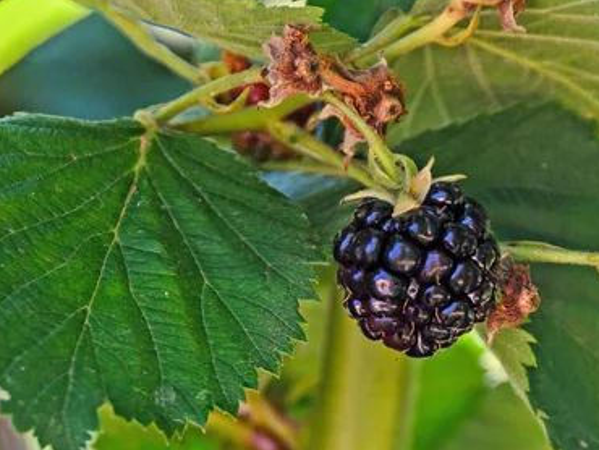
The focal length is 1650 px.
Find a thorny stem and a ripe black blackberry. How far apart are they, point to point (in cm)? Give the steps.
Thorny stem: pixel (578, 258), depth ~ 21.0 cm
Ripe black blackberry: pixel (418, 271), depth ~ 20.5 cm
Offset in the image plane ~ 2.1 cm
Depth offset = 21.0 - 20.5 = 0.5 cm
Distance = sqrt(offset in the image plane**2 + depth offset**2) = sqrt(2.1**2 + 0.5**2) = 2.2 cm
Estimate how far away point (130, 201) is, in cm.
22.3
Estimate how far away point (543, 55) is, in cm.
23.1
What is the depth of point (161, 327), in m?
0.216
